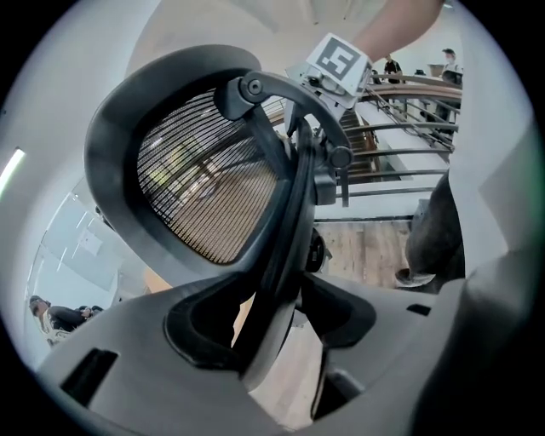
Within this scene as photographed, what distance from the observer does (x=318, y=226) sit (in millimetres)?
1237

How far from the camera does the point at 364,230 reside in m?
0.959

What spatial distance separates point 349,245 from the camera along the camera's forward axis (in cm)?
96.8

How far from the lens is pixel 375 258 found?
77.9 centimetres

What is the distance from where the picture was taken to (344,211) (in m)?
1.147

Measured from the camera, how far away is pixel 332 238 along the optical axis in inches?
43.59

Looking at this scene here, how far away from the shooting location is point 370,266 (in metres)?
0.767

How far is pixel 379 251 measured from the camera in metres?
0.793
